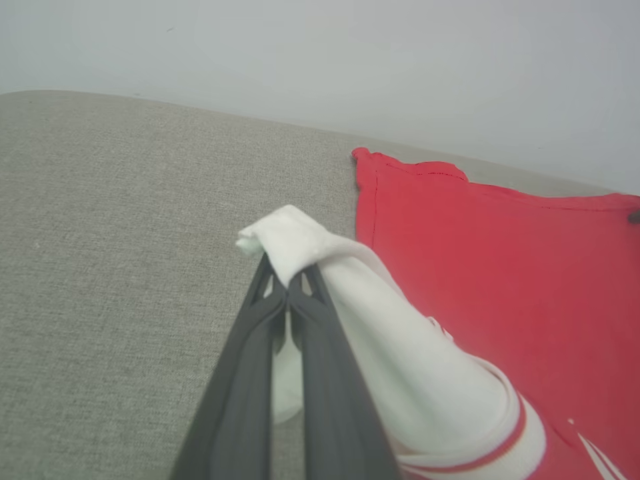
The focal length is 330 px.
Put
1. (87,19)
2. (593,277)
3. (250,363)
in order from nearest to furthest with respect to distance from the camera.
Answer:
(250,363), (593,277), (87,19)

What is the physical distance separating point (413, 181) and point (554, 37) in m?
0.402

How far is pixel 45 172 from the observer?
0.248 m

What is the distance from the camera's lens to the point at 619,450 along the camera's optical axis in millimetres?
194

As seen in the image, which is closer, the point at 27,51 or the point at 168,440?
the point at 168,440

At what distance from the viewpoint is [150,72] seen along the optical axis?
1.698ft

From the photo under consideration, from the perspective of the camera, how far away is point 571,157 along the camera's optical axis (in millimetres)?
657

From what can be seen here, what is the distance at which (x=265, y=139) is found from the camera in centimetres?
35.9

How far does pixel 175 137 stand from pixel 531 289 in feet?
1.158

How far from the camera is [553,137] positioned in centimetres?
62.3

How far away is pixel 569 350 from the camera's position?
0.777ft

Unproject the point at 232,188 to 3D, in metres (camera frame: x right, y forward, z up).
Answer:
(-0.076, 0.279, 0.045)

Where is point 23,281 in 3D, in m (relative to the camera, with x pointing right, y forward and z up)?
(-0.173, 0.179, -0.025)

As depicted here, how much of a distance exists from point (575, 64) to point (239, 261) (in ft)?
2.108

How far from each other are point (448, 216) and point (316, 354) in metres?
0.276

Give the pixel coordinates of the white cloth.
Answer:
(306,247)

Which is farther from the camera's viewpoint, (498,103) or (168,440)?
(498,103)

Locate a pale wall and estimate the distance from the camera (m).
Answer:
(345,60), 0.515 m

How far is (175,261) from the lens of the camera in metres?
0.213
